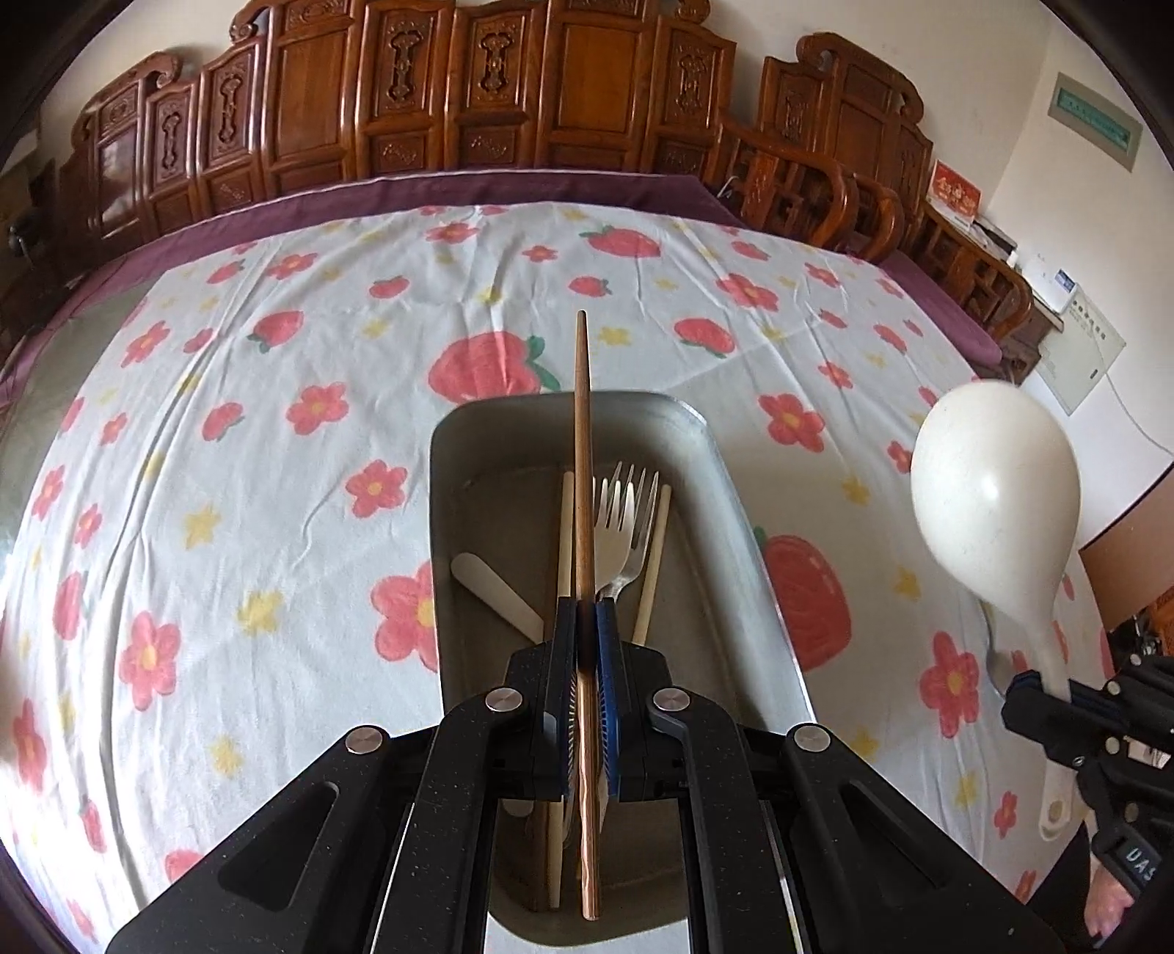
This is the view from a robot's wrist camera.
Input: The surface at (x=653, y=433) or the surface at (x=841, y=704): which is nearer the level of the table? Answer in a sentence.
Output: Of the surface at (x=653, y=433) and the surface at (x=841, y=704), the surface at (x=841, y=704) is lower.
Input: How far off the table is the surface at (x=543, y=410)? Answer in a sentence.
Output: Relative to the table, the height of the surface at (x=543, y=410) is 4.6 cm.
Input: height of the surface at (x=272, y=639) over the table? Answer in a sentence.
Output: The surface at (x=272, y=639) is 0.0 cm above the table.
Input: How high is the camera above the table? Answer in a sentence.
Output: The camera is 19.3 cm above the table.
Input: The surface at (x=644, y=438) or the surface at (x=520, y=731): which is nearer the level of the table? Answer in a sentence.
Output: Of the surface at (x=644, y=438) and the surface at (x=520, y=731), the surface at (x=644, y=438) is lower.
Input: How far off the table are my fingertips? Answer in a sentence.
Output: The fingertips are 6.6 cm off the table.
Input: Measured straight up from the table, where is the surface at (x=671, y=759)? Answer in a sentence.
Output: Relative to the table, the height of the surface at (x=671, y=759) is 11.3 cm.
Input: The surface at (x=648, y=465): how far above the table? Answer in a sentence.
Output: Measured up from the table, the surface at (x=648, y=465) is at 1.6 cm.
